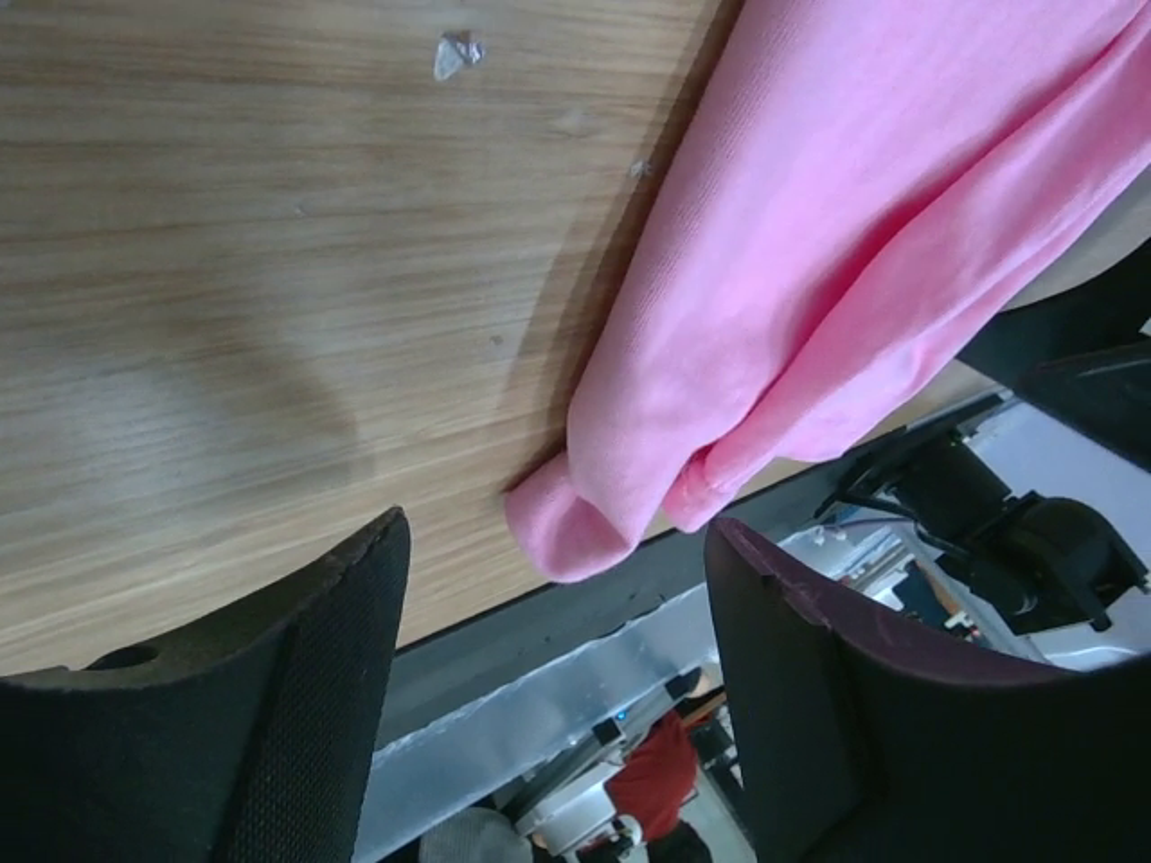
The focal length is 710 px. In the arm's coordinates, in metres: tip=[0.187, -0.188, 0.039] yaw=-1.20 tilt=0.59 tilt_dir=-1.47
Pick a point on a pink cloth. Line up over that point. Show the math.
Pink cloth: pixel (889, 160)
Going straight down, the gripper lands at: (486, 414)
Error right in the image ~ 0.103 m
Error up in the image ~ 0.034 m
Image right, in the arm's axes = (cos(yaw), sin(yaw)) = (cos(-1.20), sin(-1.20)) = (0.362, -0.932)
Image up, in the arm's axes = (-sin(yaw), cos(yaw)) = (0.932, 0.362)
Move = error right * image right + error up * image up = 0.103 * (0.362, -0.932) + 0.034 * (0.932, 0.362) = (0.069, -0.084) m
Goal = tip + move = (0.187, -0.188) + (0.069, -0.084) = (0.256, -0.272) m
Distance to move = sqrt(0.069**2 + (-0.084)**2) = 0.109 m
Lined up before the move (within 0.02 m)? 0.109 >= 0.02, so no
